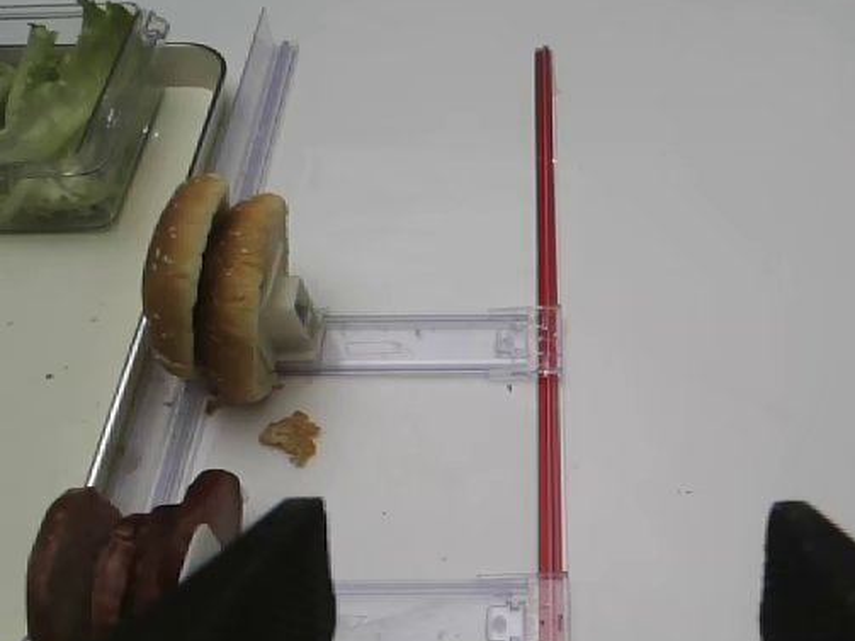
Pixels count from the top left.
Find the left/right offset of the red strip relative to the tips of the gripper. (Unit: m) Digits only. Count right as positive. +0.002
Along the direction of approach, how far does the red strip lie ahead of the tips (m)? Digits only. 0.209
